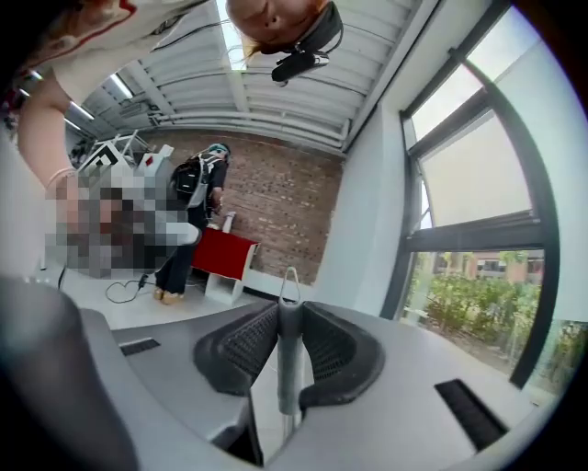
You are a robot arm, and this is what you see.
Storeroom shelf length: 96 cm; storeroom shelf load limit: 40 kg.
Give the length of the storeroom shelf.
The storeroom shelf is 96 cm long.
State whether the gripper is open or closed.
The gripper is nearly closed, with its jaws around a slim grey object.
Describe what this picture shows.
A wide-angle view past a gripper's jaws shows a bright room with a brick wall, large windows, a person standing at the back and another person close to the camera.
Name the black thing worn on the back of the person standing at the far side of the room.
A backpack
What depth does the camera see the point at <318, 245> at? Tell me briefly.
Approximately 2.03 m.
What's the depth to the point at <359, 283>? Tell me briefly.
Maybe 0.89 m.
